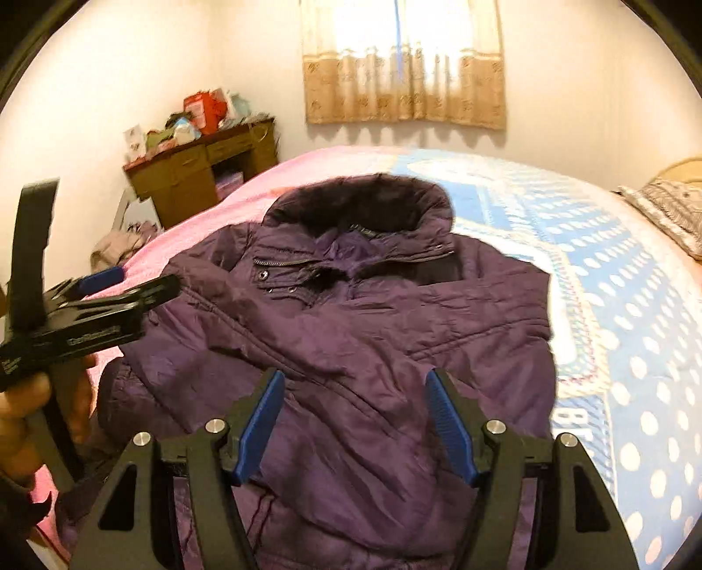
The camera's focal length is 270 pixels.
When the jacket at <352, 329> and the surface at <247, 235> are compared by camera distance, the farther is the surface at <247, 235>.
The vector from the jacket at <352, 329> to the surface at <233, 176> has a length of 188 centimeters.
From where the picture was taken, the surface at <138, 359> is about 18 centimeters away.
The real-world distance between the surface at <138, 359> and the surface at <532, 204> is approximately 74 centimeters.
In terms of distance to the camera, between the surface at <532, 204> and the surface at <327, 130> the larger belongs to the surface at <327, 130>.
From the viewpoint of this photo, the surface at <288, 346> is 19 centimeters away.
The camera sees the surface at <165, 211> at a depth of 126 centimeters.
Between the surface at <288, 346> and the surface at <165, 211>, the distance is 162 centimeters.
